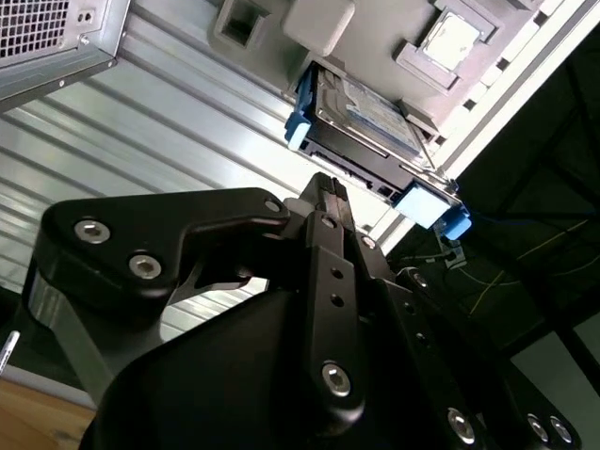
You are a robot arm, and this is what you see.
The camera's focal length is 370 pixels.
Find the distance between the disk seen at 367,114 and the camera. Measure in cm. Reply in plain English.
Somewhere near 24.7 centimetres.

How far are the disk seen at 367,114 and the point at 201,343 from each other, in cm? Reply in plain English.
Looks like 21.2 centimetres.

In this picture, how far from the camera is the grey holder tray seen at 375,38, in cm? Reply in plain English.
About 30.2 centimetres.

Distance between the point at 349,139 and the grey holder tray seen at 375,38 please
Measure in cm. Reply in plain English.
Roughly 15.3 centimetres.

How much more distant than the point at 349,139 is the point at 390,91, in cm? Reply in plain English.
12.6 centimetres behind.

Looking at this photo, what's the depth of the point at 599,270, in cm? Reply in plain English.
That's 143.6 centimetres.

Which is farther away in this picture, the point at 402,85 or the point at 201,343? Reply in plain English.
Farther: the point at 402,85

What margin of depth does the point at 449,275 have over the point at 411,148, in cm? Reply in plain English.
The point at 449,275 is farther by 124.6 centimetres.

